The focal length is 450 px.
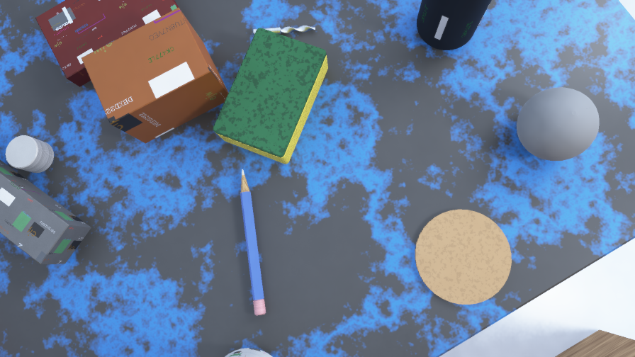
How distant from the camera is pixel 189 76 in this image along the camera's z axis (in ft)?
1.341

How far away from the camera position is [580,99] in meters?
0.386

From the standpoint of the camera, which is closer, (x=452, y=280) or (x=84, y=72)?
(x=452, y=280)

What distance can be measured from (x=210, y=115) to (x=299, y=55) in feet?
0.377

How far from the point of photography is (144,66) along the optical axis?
41.4 centimetres

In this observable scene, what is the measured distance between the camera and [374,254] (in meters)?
0.439

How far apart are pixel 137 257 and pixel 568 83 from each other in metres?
0.468

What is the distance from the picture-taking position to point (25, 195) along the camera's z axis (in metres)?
0.437

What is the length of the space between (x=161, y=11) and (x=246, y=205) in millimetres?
225

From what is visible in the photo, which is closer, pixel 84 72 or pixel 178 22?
pixel 178 22

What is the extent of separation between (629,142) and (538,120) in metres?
0.120

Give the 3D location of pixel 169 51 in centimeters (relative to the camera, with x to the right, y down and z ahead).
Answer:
(-13.5, -11.6, 41.5)

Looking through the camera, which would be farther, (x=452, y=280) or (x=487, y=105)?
(x=487, y=105)

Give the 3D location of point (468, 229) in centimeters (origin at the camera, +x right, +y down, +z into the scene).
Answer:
(14.4, 4.8, 43.2)

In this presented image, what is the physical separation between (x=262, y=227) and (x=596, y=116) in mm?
317

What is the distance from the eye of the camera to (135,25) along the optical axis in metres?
0.475

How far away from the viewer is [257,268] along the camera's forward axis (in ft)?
1.434

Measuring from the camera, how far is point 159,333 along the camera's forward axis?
44.3cm

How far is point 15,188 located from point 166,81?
0.186 meters

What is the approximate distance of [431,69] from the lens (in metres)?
0.467

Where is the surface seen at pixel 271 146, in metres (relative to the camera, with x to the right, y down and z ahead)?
(-0.044, -0.030, 0.427)
